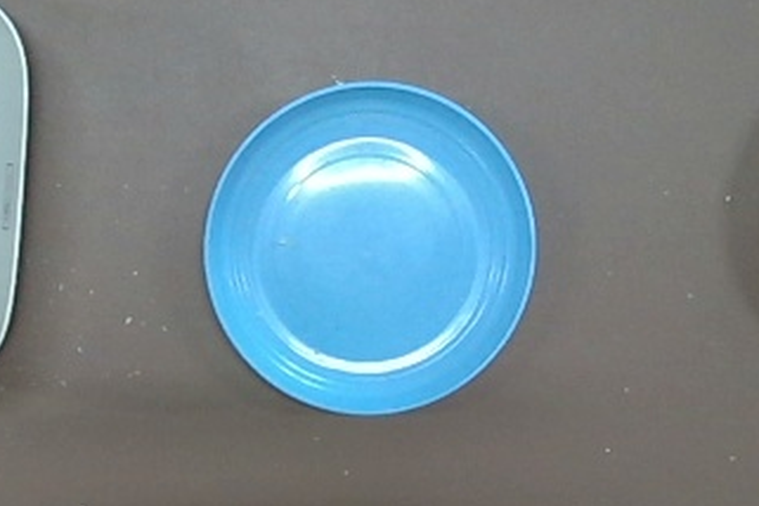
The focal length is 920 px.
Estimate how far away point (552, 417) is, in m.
0.591
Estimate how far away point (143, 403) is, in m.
0.587
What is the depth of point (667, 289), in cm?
57.6
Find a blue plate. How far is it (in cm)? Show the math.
Pixel: (372, 232)
Edges: (204, 248), (535, 248)
Size in the image = 535 - 204 = 331 px
Real size ≈ 19.7 cm
Depth = focal length · real size / size in the image = 920 · 19.7 / 331 = 54.8 cm
